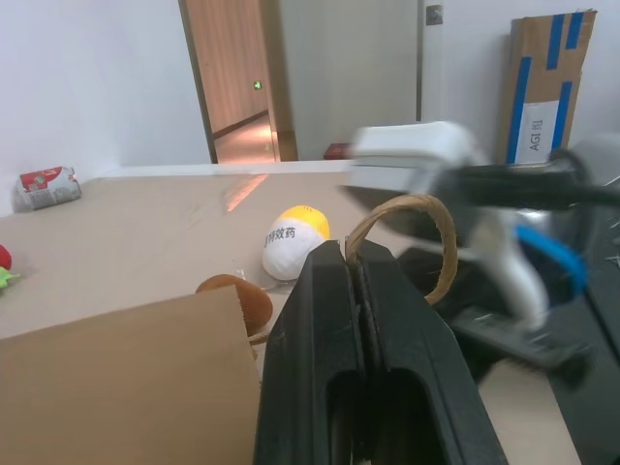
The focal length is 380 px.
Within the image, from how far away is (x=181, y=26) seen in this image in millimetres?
1072

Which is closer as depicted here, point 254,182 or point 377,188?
point 377,188

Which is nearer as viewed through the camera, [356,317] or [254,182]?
[356,317]

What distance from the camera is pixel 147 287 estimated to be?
0.39 m

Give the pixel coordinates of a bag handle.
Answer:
(407, 237)

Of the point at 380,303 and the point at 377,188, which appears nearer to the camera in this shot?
the point at 380,303

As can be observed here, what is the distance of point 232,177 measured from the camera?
733 mm

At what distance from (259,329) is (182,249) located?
202 millimetres

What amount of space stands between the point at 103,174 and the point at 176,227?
17.14 inches

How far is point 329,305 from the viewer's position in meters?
0.07

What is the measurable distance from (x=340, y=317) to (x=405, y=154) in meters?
0.08

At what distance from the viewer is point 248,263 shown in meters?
0.41

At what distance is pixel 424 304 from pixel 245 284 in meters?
0.25

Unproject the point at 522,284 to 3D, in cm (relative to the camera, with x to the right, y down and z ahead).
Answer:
(8.5, 2.0, 15.1)

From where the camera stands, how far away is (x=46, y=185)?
655 mm

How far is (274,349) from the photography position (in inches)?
2.51

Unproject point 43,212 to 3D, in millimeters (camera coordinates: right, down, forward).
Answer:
(-461, -36, 656)

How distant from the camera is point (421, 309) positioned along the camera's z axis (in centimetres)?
6.7
